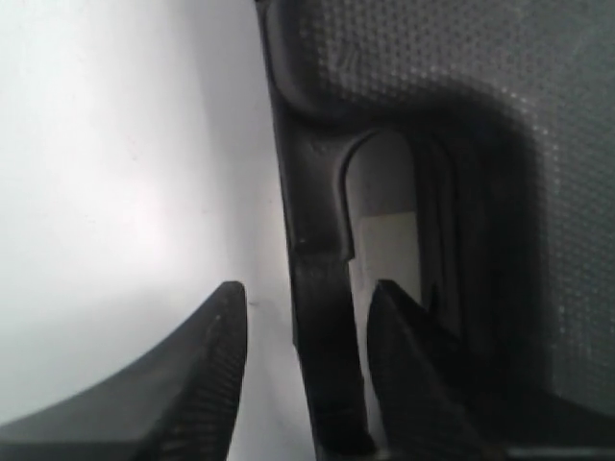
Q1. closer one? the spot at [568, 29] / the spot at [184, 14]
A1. spot at [568, 29]

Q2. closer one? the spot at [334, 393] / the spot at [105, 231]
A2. spot at [334, 393]

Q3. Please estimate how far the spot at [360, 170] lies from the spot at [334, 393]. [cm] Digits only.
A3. 6.6

